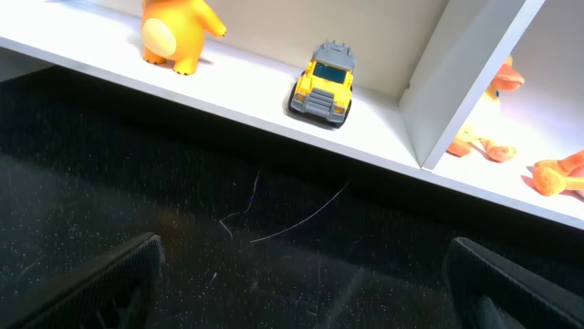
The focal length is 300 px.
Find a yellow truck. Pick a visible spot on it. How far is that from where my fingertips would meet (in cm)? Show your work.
Where the fingertips would meet: pixel (286, 274), depth ≈ 9.6 cm
Yellow truck: pixel (321, 96), depth ≈ 29.2 cm
Ahead = object depth − fingertip depth = 29.2 − 9.6 = 19.6 cm
Right of the fingertips ≈ 3.5 cm
Down from the fingertips ≈ -10.3 cm
Distance = √(ahead² + right² + down²) = √(19.6² + 3.5² + (-10.3)²) = 22.4 cm
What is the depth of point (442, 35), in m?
0.351
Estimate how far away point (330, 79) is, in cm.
29.7
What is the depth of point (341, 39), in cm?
42.0
